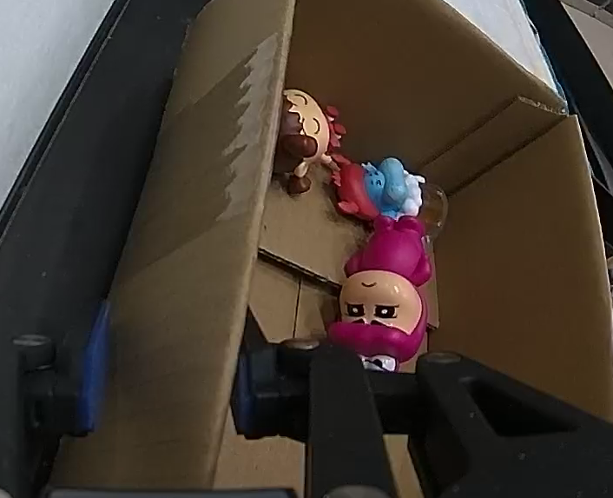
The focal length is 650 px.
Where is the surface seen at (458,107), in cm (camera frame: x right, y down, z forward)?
(6.7, -5.8, 26.9)

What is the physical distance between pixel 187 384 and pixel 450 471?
0.059 meters

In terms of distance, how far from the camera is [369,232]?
0.276 m

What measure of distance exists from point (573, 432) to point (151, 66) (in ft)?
0.740

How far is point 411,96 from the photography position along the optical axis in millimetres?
266

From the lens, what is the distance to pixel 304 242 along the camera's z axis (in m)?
0.258

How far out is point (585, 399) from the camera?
0.207 metres

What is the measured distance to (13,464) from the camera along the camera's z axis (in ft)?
0.215

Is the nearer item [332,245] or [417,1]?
[417,1]

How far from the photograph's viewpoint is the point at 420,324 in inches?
9.61

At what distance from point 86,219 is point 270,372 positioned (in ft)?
0.416

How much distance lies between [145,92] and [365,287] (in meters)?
0.115

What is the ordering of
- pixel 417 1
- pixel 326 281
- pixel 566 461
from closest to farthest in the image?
pixel 566 461
pixel 417 1
pixel 326 281

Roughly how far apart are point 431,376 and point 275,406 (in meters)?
0.026

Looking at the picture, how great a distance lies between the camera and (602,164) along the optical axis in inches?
21.95

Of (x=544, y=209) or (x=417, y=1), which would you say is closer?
(x=417, y=1)

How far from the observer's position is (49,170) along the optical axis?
0.684ft

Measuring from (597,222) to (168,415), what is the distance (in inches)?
7.44

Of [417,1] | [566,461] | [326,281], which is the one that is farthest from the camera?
[326,281]

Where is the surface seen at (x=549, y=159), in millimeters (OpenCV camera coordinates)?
(107, -35, 267)

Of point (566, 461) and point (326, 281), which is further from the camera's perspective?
point (326, 281)

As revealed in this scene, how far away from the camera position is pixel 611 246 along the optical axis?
457 mm

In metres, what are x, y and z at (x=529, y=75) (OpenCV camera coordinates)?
(0.096, -0.069, 0.255)
